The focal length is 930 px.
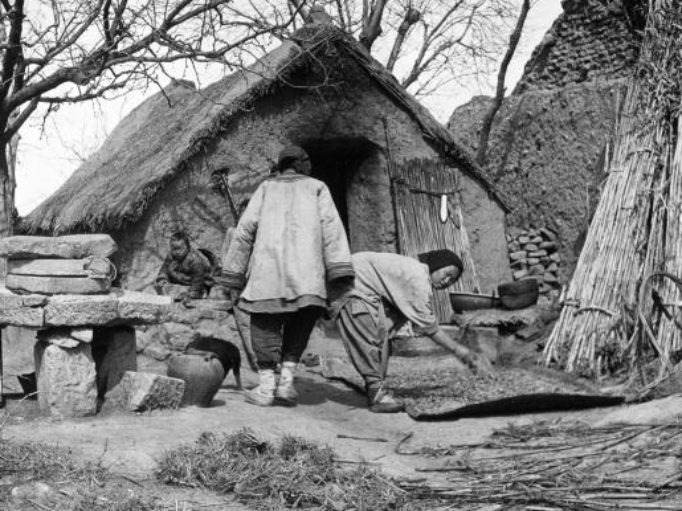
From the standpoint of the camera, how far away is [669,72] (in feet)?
22.9

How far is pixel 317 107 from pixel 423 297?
150 inches

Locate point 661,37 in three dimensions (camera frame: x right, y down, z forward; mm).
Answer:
(2500, -1700, 7128)

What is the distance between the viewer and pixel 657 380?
5.57m

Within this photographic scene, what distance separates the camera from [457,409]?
17.9 feet

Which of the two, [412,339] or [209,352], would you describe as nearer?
[209,352]

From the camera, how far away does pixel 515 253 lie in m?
11.8

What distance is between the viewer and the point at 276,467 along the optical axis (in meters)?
3.98

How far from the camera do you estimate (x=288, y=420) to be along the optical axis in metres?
5.29

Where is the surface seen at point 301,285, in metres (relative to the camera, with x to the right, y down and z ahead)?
(-0.24, 0.18, 5.77)

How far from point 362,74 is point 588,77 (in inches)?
189

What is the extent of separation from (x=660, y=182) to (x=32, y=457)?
476 centimetres

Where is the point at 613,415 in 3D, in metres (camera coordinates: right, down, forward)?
(1.50, 0.88, 5.07)

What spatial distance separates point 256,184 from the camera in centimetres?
906

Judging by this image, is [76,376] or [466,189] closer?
[76,376]

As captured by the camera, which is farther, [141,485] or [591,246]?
[591,246]

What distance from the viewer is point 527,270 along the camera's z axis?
11.6 metres

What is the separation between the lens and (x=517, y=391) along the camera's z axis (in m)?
5.87

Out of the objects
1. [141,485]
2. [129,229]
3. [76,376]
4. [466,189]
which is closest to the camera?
[141,485]

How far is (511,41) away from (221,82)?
660 centimetres

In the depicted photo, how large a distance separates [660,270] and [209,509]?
3.81 meters

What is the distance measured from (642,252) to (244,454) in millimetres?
3634

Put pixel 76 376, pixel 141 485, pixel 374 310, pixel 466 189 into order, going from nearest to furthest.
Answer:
pixel 141 485, pixel 76 376, pixel 374 310, pixel 466 189
